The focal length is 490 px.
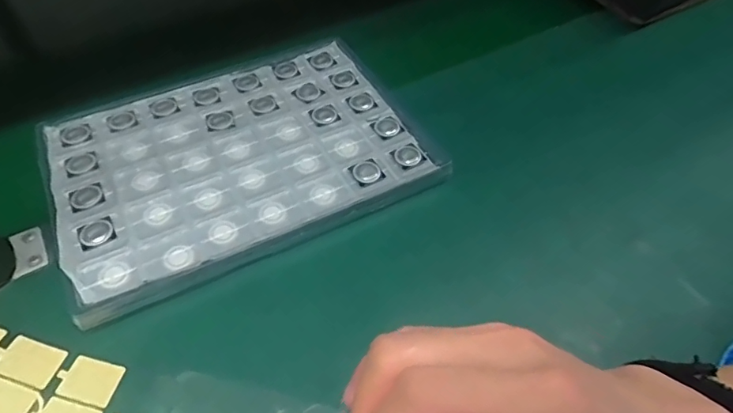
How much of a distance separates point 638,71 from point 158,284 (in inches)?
32.18

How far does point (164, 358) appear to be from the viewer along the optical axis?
13.41 inches

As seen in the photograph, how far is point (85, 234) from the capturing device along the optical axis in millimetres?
381

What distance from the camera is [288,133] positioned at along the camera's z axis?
1.510ft

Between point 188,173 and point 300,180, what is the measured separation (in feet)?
0.320

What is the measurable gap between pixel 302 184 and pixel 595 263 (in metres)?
0.257

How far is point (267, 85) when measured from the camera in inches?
19.87

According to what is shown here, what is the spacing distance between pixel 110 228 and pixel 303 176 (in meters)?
0.159

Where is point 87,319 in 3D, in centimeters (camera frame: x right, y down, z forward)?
(-19.2, 7.7, 33.6)

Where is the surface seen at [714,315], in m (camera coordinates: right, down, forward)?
(0.277, 0.086, 0.389)

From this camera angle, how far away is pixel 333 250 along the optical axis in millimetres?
407

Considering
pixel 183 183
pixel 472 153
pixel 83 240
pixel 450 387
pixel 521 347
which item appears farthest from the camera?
pixel 472 153

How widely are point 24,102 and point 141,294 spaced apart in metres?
1.120

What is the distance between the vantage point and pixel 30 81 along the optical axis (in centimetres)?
119.8

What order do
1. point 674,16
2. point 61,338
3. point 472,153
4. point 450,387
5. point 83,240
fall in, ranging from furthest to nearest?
point 674,16 > point 472,153 > point 83,240 > point 61,338 > point 450,387

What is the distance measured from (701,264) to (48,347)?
1.701 feet

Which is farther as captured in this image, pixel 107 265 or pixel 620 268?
pixel 620 268

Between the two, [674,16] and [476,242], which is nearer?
[476,242]

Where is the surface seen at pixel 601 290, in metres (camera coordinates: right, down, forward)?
(0.190, 0.068, 0.395)

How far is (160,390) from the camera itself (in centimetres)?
33.0

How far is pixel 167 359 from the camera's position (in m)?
0.341

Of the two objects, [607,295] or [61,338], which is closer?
[61,338]

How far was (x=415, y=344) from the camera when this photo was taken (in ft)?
0.555
